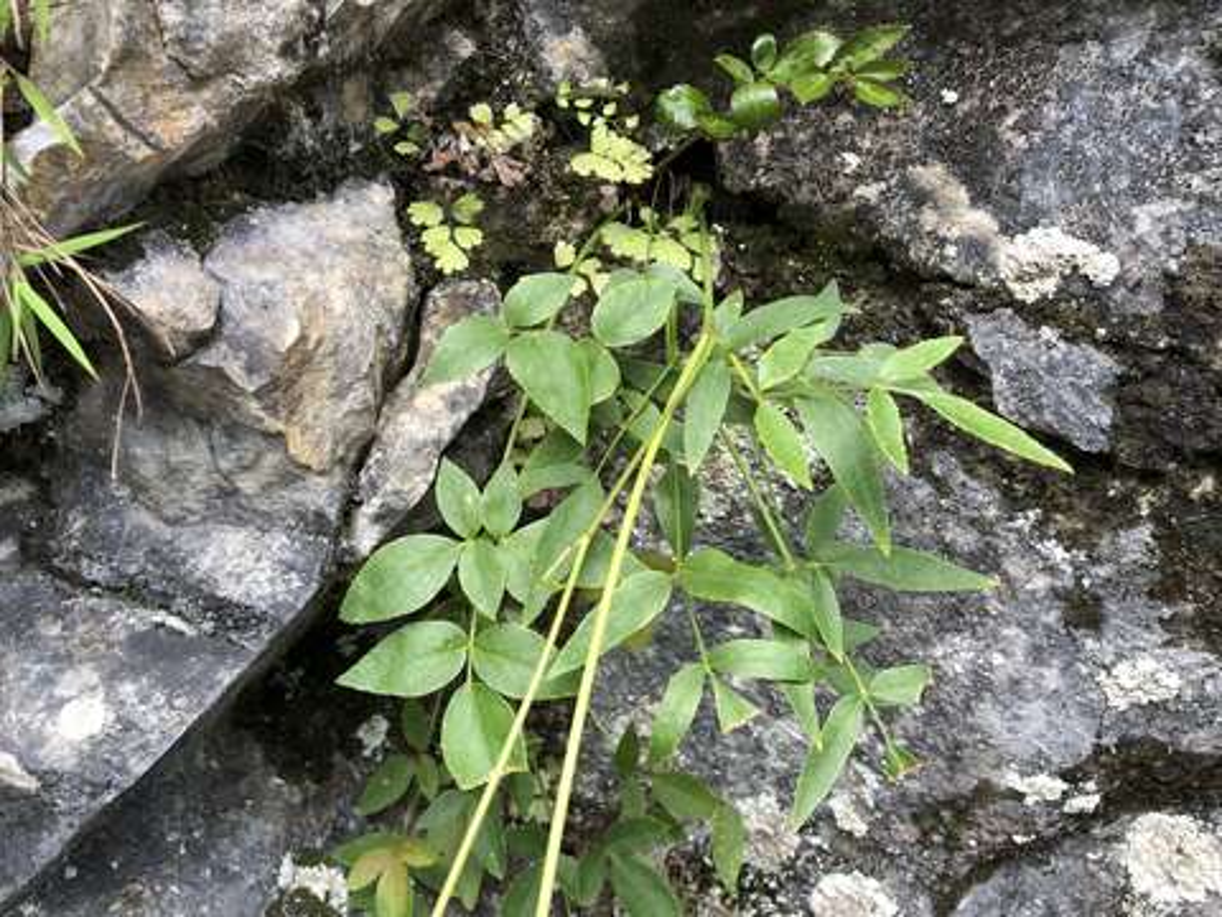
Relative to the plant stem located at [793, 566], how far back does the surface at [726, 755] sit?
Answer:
7.5 centimetres
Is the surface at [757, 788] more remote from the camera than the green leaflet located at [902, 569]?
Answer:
yes
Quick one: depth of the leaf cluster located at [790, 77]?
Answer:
54.9 centimetres
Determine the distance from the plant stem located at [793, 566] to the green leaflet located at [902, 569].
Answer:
2.9 centimetres
